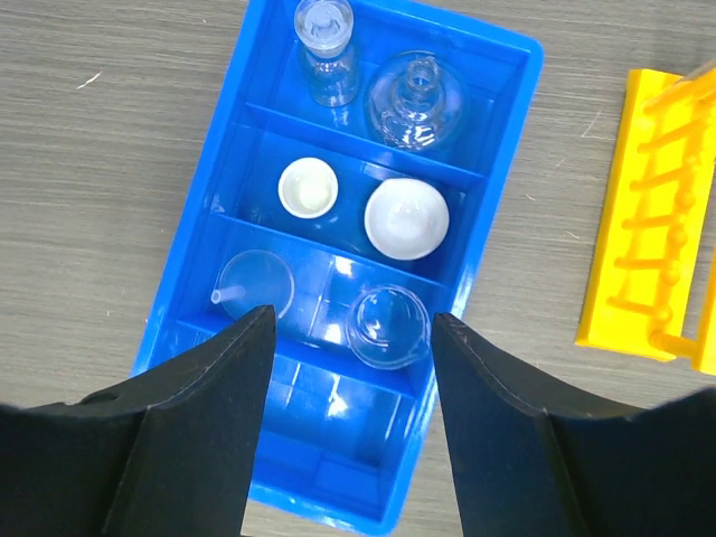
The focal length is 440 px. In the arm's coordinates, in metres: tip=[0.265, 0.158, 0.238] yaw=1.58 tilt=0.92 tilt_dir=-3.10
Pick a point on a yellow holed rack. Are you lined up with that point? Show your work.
Yellow holed rack: pixel (660, 224)
Going straight down, the gripper lands at: (365, 304)
Offset right in the image ≈ 0.209 m
Offset up in the image ≈ 0.056 m
Image right, in the arm's axes = (cos(yaw), sin(yaw)) = (cos(1.58), sin(1.58)) = (-0.009, 1.000)
Image up, in the arm's axes = (-sin(yaw), cos(yaw)) = (-1.000, -0.009)
Move = offset right × image right + offset up × image up = 0.209 × (-0.009, 1.000) + 0.056 × (-1.000, -0.009) = (-0.058, 0.208) m
New position = tip + move = (0.265, 0.158) + (-0.058, 0.208) = (0.207, 0.366) m
Length of the move = √((-0.058)² + 0.208²) = 0.216 m
Lined up (within 0.02 m)? 0.216 ≥ 0.02, so no
